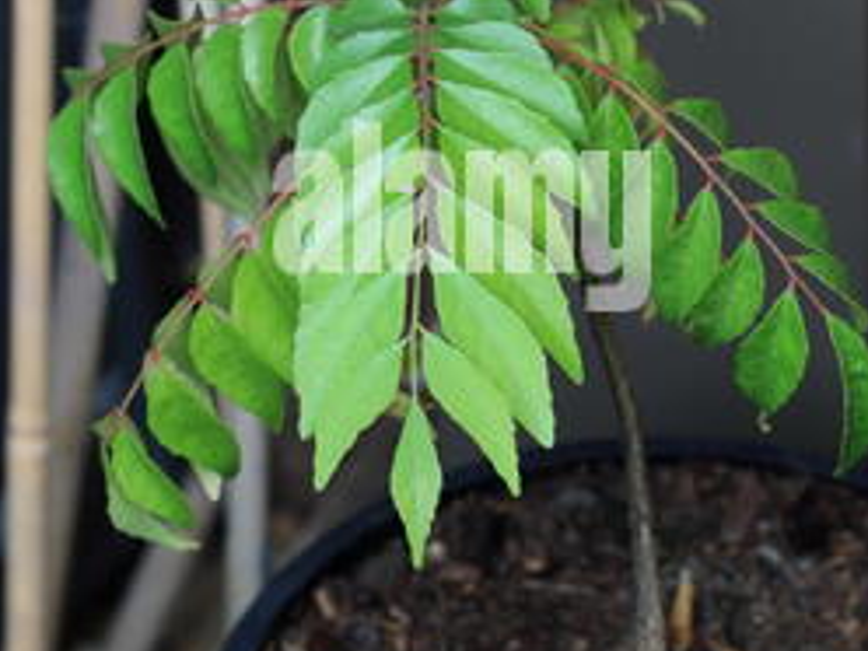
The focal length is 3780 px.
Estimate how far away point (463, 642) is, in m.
1.035
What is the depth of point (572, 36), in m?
0.904
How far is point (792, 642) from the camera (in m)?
1.027
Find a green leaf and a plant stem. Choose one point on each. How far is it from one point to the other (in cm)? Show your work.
Green leaf: at (78, 180), depth ≈ 87.0 cm
Plant stem: at (638, 530), depth ≈ 98.1 cm
Difference in the image plane ≈ 16.1 cm
Depth difference = 98.1 - 87.0 = 11.1 cm
Total distance = √(difference in the image plane² + depth difference²) = √(16.1² + 11.1²) = 19.6 cm
